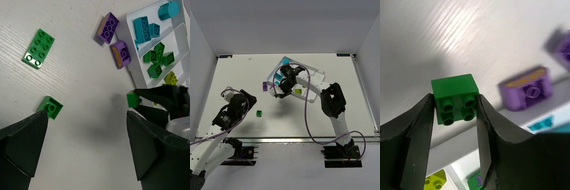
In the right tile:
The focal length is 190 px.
What about the small green lego located at [454, 99], within 3 cm of the jaw tips?
Options: Yes | No
Answer: Yes
